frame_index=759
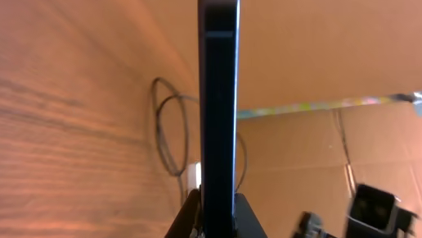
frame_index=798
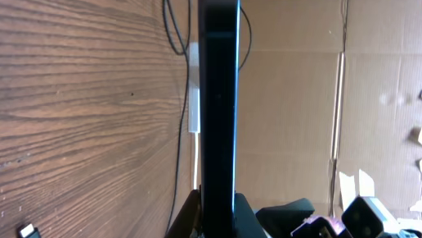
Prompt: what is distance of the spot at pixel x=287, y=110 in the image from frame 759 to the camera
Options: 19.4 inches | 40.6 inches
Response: 40.6 inches

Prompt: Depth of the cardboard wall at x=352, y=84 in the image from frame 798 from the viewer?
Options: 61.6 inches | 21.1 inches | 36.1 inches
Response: 36.1 inches

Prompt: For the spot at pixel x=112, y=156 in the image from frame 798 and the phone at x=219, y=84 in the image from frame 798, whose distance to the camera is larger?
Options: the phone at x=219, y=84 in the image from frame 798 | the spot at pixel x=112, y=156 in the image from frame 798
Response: the spot at pixel x=112, y=156 in the image from frame 798

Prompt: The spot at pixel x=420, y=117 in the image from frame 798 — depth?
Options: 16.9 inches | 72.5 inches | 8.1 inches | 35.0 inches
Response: 35.0 inches

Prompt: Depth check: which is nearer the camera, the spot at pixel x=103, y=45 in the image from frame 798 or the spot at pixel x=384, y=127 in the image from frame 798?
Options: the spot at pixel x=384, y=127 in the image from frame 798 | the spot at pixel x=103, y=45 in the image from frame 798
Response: the spot at pixel x=103, y=45 in the image from frame 798

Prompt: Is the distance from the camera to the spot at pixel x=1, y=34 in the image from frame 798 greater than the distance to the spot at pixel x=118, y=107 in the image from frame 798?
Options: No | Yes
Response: No

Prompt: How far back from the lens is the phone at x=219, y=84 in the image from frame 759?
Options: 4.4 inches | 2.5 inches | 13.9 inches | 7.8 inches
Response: 2.5 inches

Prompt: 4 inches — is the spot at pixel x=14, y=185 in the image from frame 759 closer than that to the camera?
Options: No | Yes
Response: No

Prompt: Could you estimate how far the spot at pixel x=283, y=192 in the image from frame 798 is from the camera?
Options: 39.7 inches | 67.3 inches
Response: 39.7 inches

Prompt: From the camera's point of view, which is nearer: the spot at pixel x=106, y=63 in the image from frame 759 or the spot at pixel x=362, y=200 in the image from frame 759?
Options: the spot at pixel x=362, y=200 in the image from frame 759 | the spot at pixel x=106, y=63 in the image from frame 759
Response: the spot at pixel x=362, y=200 in the image from frame 759

